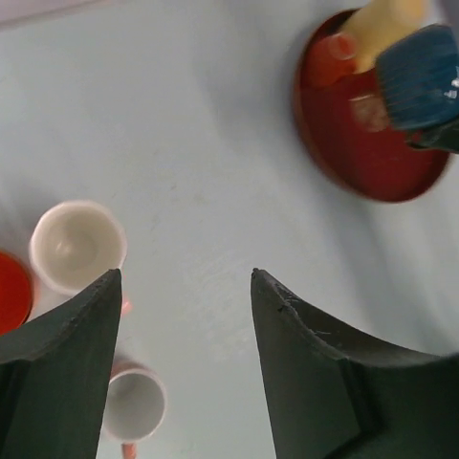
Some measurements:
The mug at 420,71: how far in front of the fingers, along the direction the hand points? 222 millimeters.
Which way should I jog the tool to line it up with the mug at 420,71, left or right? Right.
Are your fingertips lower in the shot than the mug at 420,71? Yes.
